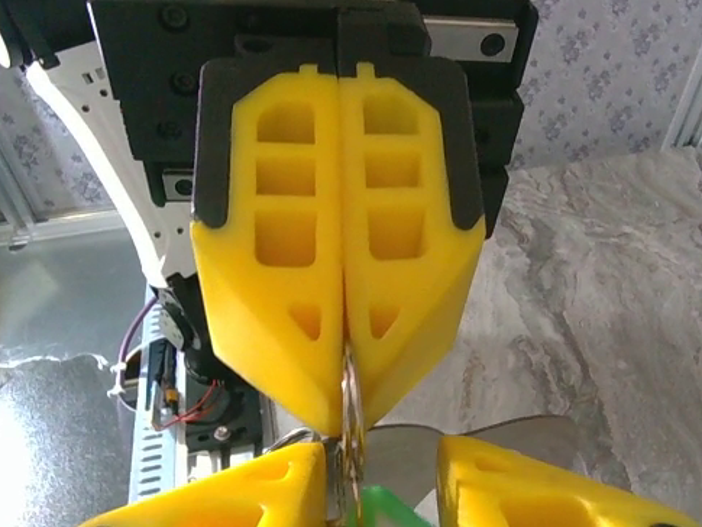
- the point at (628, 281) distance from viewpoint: 66 cm
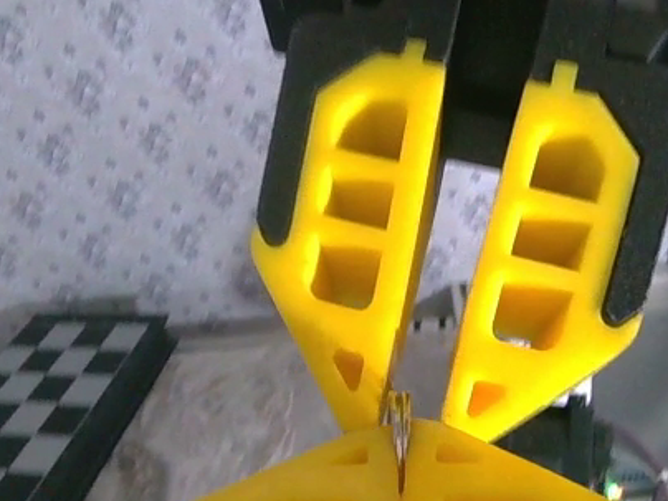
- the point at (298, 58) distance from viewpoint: 10 cm
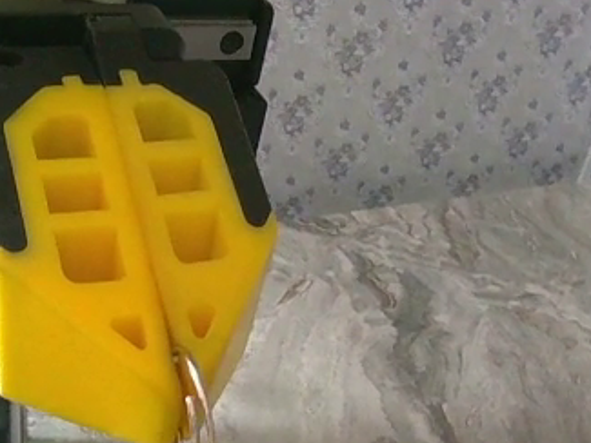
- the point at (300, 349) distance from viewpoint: 63 cm
